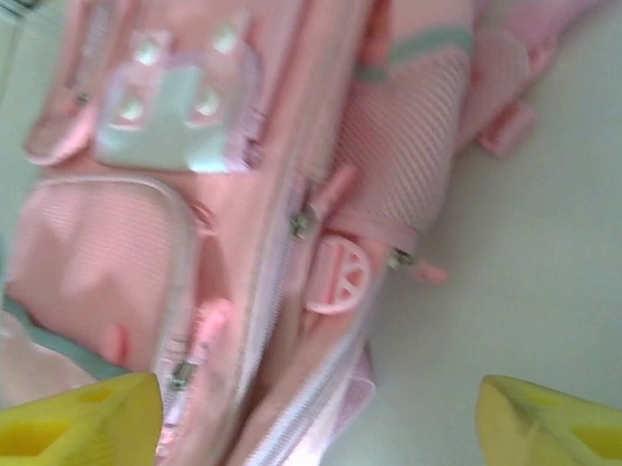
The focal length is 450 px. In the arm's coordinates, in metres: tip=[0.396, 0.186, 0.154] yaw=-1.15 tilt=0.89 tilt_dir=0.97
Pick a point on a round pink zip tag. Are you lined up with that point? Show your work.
Round pink zip tag: at (333, 271)
Spot straight below the gripper: (485, 374)
Offset right in the image ≈ -0.045 m
Offset up in the image ≈ 0.043 m
Image right, in the arm's axes = (cos(yaw), sin(yaw)) = (cos(-1.15), sin(-1.15)) = (0.408, -0.913)
Image up, in the arm's axes = (-sin(yaw), cos(yaw)) = (0.913, 0.408)
Move = offset right × image right + offset up × image up = -0.045 × (0.408, -0.913) + 0.043 × (0.913, 0.408) = (0.021, 0.059) m
Target = tip + move = (0.396, 0.186) + (0.021, 0.059) = (0.417, 0.245) m
Length of the move = √(0.021² + 0.059²) = 0.063 m
Lined up (within 0.02 m)? 0.063 ≥ 0.02, so no
